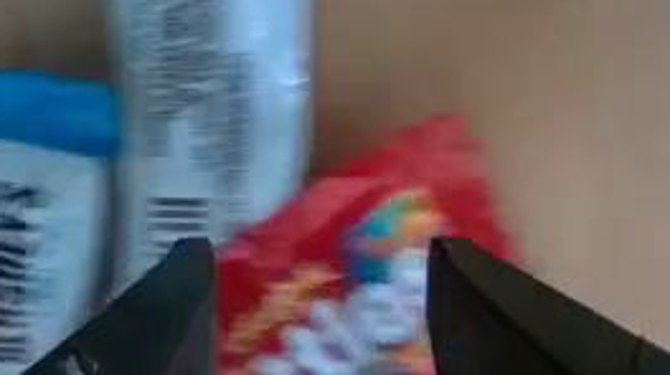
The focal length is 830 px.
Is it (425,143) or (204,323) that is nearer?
(204,323)

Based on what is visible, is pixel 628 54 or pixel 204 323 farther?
pixel 628 54

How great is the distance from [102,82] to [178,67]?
0.022 metres

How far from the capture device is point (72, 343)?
0.073 m

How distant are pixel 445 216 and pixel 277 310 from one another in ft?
0.100

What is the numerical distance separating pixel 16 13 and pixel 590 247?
10.6cm

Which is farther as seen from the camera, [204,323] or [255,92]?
[255,92]

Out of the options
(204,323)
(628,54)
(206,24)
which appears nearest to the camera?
(204,323)

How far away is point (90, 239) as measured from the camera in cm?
12.7

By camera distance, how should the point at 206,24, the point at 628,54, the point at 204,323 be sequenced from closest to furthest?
the point at 204,323, the point at 206,24, the point at 628,54

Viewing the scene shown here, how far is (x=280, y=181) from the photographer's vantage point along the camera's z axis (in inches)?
4.98

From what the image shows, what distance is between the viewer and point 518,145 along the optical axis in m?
0.143

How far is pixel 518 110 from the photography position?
14.1 cm

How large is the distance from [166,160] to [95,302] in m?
0.028

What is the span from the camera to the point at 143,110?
0.121 meters

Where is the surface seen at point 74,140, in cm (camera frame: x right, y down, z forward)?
(-4.0, -0.7, 12.4)

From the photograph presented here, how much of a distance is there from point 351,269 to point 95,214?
41mm

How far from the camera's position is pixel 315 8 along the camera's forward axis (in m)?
0.133

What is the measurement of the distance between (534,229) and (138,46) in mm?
75

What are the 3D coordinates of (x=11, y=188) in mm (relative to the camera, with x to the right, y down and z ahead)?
(-51, 0, 125)

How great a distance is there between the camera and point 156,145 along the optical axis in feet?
0.401

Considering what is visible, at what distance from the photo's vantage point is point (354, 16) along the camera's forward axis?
0.439 ft

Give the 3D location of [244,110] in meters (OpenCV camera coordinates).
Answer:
(-0.014, -0.012, 0.122)
